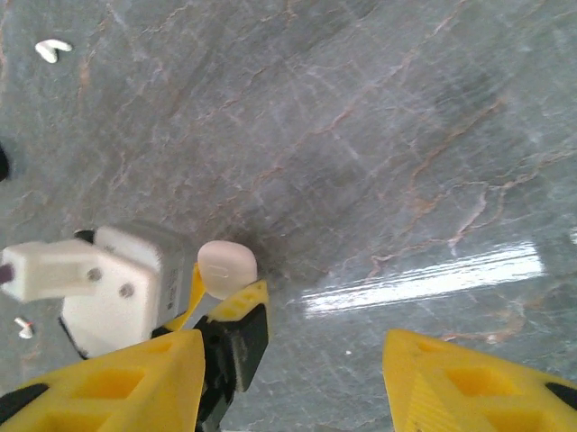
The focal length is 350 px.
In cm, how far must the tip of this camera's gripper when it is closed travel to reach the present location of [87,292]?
11.0

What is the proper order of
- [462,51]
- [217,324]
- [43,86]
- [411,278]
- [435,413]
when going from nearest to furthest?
[435,413], [462,51], [217,324], [411,278], [43,86]

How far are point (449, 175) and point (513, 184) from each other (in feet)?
0.102

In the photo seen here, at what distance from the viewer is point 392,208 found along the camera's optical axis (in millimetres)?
213

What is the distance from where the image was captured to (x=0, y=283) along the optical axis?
0.141 meters

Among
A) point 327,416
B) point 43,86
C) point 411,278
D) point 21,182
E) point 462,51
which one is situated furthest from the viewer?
point 21,182

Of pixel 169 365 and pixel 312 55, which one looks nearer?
pixel 169 365

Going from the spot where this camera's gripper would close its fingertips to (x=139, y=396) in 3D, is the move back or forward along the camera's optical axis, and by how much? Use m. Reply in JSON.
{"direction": "back", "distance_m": 0.033}

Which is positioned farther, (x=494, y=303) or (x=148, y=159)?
(x=148, y=159)

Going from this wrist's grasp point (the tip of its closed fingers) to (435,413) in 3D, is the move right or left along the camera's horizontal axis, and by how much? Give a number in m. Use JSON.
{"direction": "right", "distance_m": 0.025}

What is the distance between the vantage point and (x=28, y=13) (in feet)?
0.977

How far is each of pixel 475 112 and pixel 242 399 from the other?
30.6 cm

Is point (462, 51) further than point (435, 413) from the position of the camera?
Yes

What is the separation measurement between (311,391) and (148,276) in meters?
0.202

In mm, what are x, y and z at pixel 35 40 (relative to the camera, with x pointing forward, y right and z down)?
(303, -223, -150)

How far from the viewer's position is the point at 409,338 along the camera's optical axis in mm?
82

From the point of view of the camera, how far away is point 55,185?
35.5 centimetres

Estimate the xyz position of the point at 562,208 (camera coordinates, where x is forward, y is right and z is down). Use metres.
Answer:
(0.175, 0.136, -0.002)

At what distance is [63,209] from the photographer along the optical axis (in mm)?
362

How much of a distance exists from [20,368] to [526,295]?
2.221 feet

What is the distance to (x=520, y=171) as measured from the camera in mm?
178

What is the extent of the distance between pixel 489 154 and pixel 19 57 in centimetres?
39.4

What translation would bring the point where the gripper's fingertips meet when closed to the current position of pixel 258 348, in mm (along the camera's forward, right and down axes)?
(123, -21, 48)

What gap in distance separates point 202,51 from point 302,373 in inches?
10.04

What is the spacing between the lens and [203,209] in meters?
0.279

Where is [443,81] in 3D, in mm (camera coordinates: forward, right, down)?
(181, 78, -68)

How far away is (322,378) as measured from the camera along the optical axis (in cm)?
27.9
